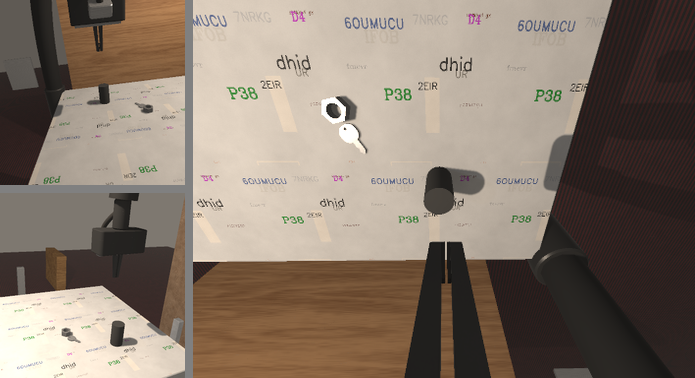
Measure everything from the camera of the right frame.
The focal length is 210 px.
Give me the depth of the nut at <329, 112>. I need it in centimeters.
24.2
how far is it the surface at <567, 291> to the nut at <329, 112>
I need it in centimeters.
38.3
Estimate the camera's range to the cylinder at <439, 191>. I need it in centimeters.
23.0
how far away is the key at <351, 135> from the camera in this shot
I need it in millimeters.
259
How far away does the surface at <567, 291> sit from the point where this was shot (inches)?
11.4
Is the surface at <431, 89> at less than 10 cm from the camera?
no
